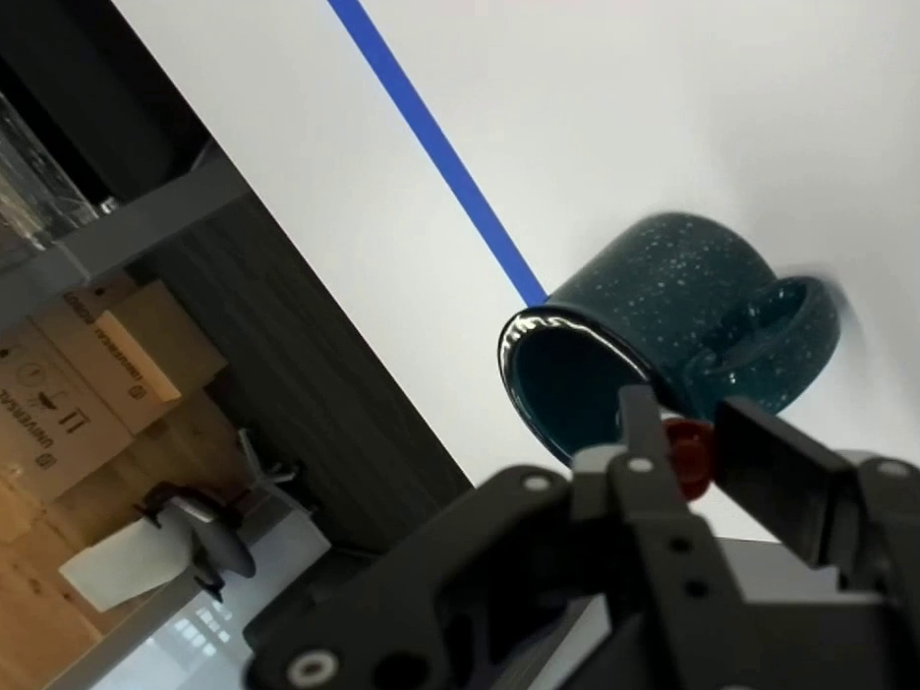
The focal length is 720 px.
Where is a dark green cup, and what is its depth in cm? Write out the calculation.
Position in the image: (675, 317)
Edges: (499, 365), (826, 287)
Apparent span = sqrt((826 - 499)^2 + (365 - 287)^2) = 336 px
Real span: about 13.9 cm
Distance = focal length * real span / apparent span = 720 * 13.9 / 336 = 29.8 cm
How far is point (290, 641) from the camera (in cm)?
8.6
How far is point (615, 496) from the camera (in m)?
0.119
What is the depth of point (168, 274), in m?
3.607
